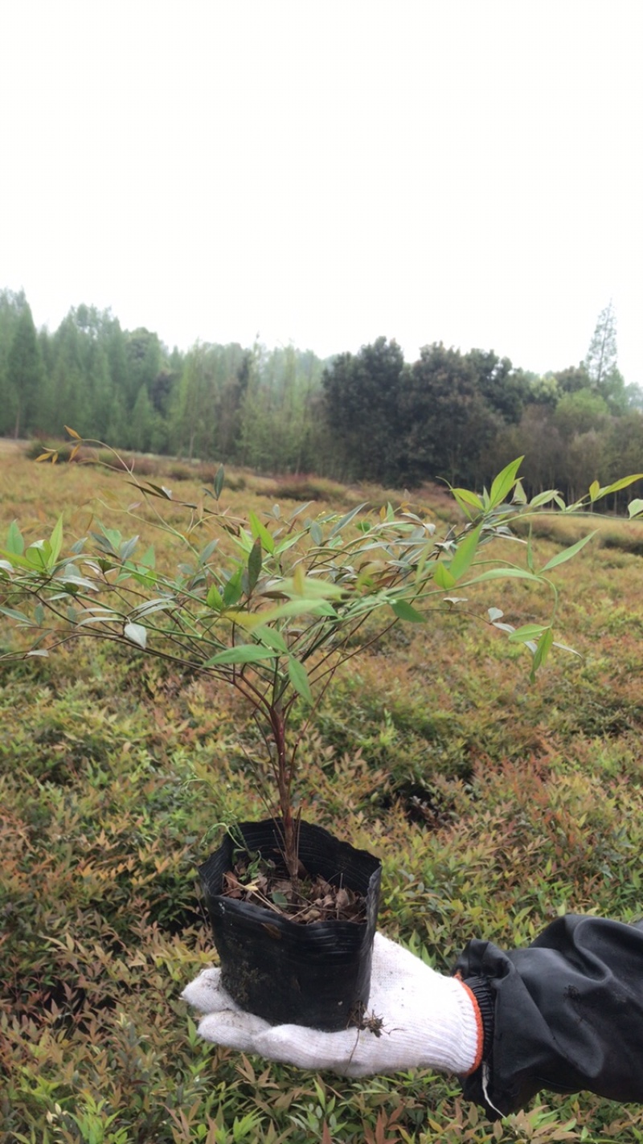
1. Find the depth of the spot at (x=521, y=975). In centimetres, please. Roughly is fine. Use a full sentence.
Measured from the camera, the spot at (x=521, y=975) is 53 cm away.
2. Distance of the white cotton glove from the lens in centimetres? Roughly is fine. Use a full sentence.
The white cotton glove has a depth from the camera of 52 cm.
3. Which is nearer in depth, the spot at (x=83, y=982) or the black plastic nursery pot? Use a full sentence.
Of the two, the spot at (x=83, y=982) and the black plastic nursery pot, the one nearest the camera is the black plastic nursery pot.
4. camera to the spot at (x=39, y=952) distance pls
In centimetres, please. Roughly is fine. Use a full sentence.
Measured from the camera, the spot at (x=39, y=952) is 72 cm away.
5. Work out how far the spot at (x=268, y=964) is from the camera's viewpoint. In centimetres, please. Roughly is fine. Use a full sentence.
The range from the camera to the spot at (x=268, y=964) is 48 cm.
